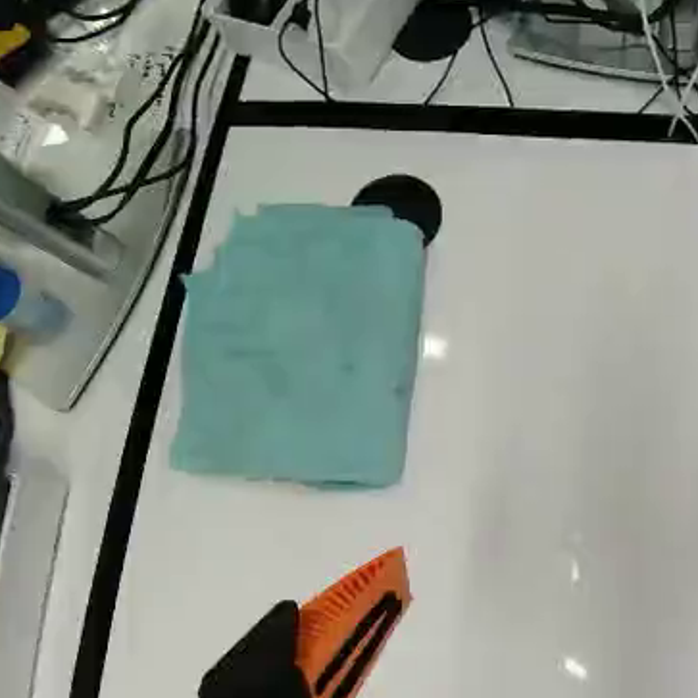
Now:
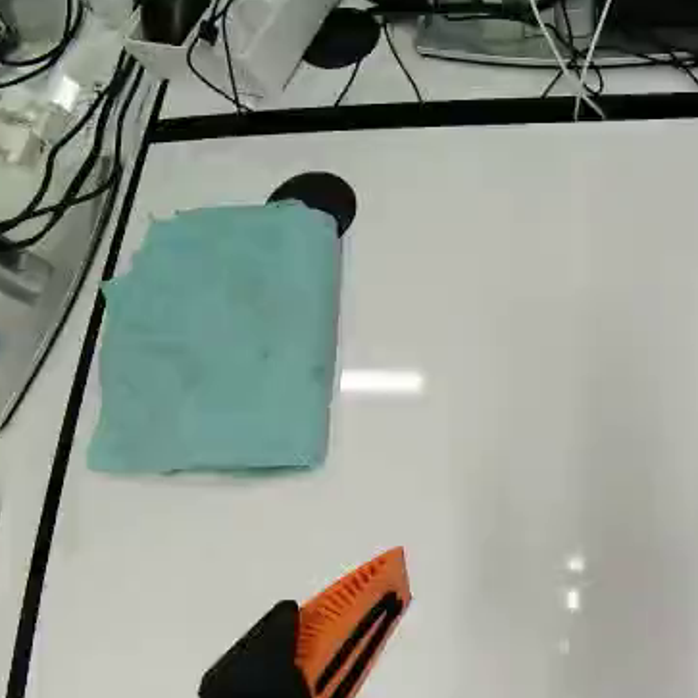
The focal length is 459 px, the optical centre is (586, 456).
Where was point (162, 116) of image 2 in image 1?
[243, 97]
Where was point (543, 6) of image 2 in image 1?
[653, 18]
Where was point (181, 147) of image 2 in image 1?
[263, 133]
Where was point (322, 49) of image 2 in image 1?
[412, 38]
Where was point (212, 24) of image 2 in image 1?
[305, 6]
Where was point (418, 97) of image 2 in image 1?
[510, 102]
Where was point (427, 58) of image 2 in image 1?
[522, 60]
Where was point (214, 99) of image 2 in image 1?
[301, 87]
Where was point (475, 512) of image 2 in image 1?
[545, 544]
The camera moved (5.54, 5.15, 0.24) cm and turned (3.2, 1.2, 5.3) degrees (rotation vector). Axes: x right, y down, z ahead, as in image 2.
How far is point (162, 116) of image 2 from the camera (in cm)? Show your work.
Same point in image 1: (243, 97)
Lens distortion: too large to triangulate
Estimated depth ≈ 46.0 cm
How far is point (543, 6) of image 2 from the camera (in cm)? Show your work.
Same point in image 1: (653, 18)
Lens distortion: too large to triangulate
Estimated depth ≈ 42.2 cm
